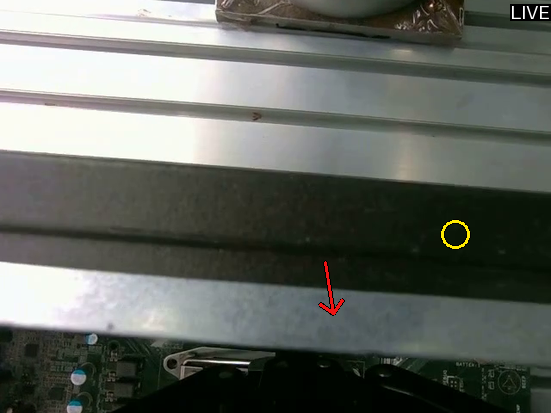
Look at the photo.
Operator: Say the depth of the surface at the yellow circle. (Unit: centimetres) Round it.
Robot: 9
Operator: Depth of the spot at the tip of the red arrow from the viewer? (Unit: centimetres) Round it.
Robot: 9
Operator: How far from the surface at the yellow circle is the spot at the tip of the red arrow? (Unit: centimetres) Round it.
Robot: 4
